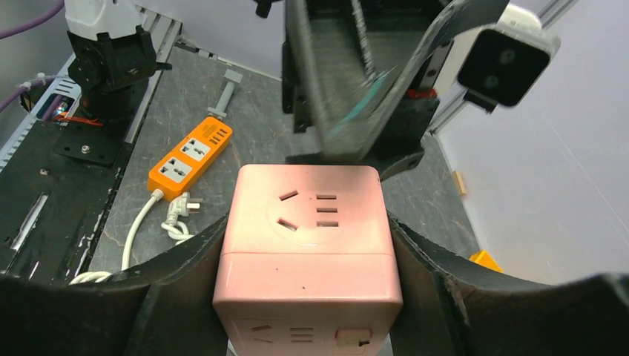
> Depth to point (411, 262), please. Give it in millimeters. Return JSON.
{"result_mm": 96}
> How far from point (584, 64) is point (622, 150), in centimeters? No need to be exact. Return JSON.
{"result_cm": 19}
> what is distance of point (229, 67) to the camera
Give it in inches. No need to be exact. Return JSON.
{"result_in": 27}
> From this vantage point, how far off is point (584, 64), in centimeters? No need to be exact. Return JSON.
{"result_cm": 62}
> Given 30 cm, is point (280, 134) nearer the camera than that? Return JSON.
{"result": false}
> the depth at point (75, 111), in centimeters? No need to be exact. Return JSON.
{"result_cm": 46}
